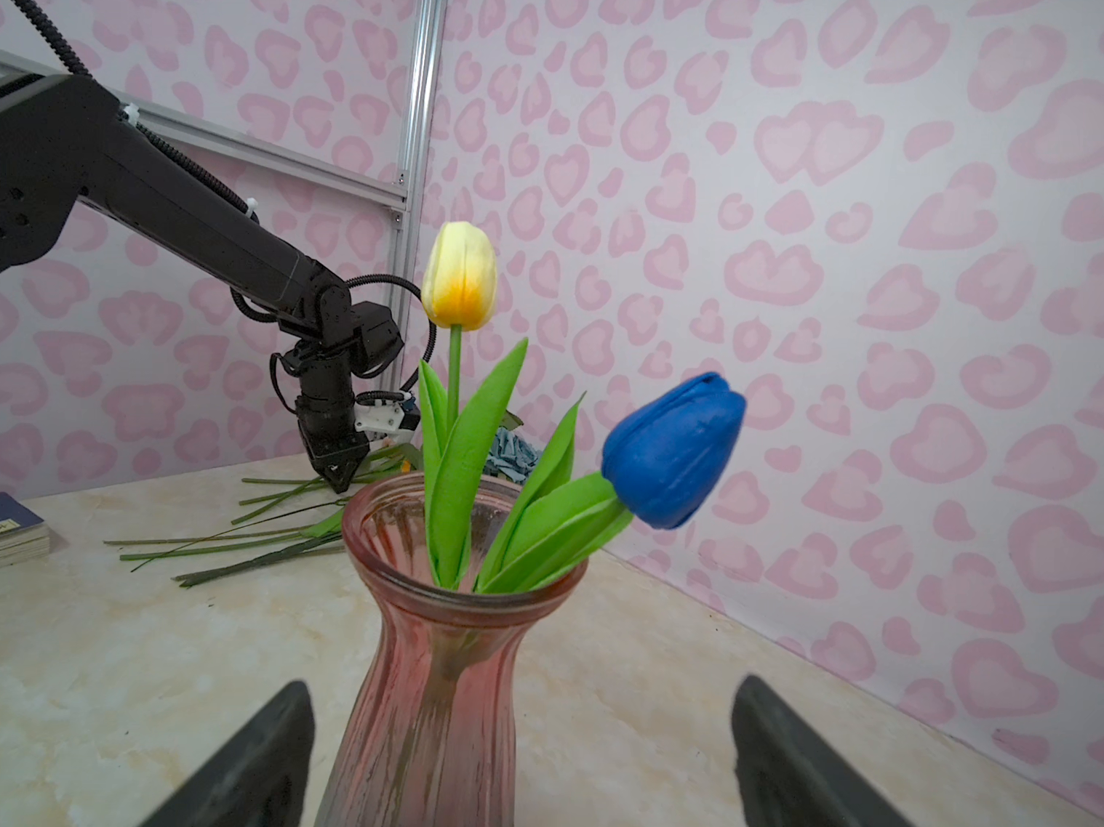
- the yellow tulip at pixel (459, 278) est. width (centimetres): 3
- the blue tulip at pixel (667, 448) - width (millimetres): 28
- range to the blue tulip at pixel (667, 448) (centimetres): 13
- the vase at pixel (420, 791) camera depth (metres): 0.19
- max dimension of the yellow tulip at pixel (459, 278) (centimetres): 4
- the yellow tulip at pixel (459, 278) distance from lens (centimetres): 21
